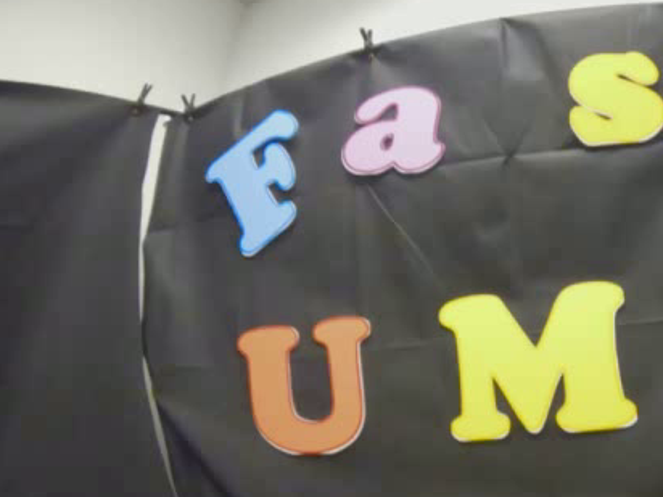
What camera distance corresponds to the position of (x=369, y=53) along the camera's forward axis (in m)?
1.24

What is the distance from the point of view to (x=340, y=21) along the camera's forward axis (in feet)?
5.98

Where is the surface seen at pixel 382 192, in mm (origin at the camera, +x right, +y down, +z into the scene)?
(102, -133, 1104)

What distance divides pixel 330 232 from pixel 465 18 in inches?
28.74

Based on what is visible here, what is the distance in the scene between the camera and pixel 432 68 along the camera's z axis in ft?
3.79

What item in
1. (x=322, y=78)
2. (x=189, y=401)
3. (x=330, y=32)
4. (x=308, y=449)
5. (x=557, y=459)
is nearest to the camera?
(x=557, y=459)

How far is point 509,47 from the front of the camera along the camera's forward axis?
3.563ft

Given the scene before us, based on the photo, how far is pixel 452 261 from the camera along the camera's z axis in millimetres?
992

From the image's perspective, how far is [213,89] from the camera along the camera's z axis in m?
2.08

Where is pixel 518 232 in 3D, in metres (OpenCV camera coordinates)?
(0.355, -0.038, 0.942)

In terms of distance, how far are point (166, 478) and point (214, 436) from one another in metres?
0.17

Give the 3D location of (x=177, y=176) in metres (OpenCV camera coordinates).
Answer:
(-0.439, -0.232, 1.349)

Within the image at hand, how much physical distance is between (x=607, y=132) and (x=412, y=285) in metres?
0.52

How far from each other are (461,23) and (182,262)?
3.084 ft

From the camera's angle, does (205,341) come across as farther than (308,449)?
Yes

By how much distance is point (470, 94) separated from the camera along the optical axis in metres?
1.09

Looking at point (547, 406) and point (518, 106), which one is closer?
point (547, 406)

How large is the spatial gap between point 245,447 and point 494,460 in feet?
1.83

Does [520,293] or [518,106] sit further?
[518,106]

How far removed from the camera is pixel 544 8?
116.6 cm

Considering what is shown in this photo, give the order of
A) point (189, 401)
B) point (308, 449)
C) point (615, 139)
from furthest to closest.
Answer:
point (189, 401), point (308, 449), point (615, 139)

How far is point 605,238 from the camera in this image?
85.6 cm

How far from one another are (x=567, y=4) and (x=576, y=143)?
1.801 ft
